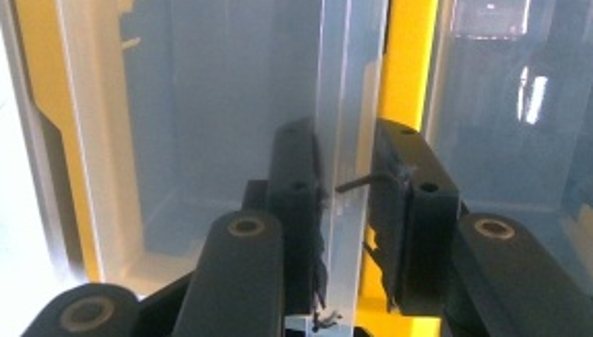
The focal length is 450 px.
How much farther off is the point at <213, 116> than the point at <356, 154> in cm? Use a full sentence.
The depth offset of the point at <213, 116> relative to the point at <356, 154> is 3.7cm.
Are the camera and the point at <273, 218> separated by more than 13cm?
No
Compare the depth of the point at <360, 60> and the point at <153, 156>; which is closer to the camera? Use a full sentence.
Looking at the point at <360, 60> and the point at <153, 156>, the camera sits closer to the point at <360, 60>.
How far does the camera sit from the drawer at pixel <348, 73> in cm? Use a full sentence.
The distance between the camera and the drawer at pixel <348, 73> comes out to 9.2cm.
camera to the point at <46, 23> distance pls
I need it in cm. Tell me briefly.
The point at <46, 23> sits 12.6cm from the camera.
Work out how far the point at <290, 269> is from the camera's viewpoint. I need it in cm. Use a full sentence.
The z-distance from the camera to the point at <290, 269> is 8.2cm.
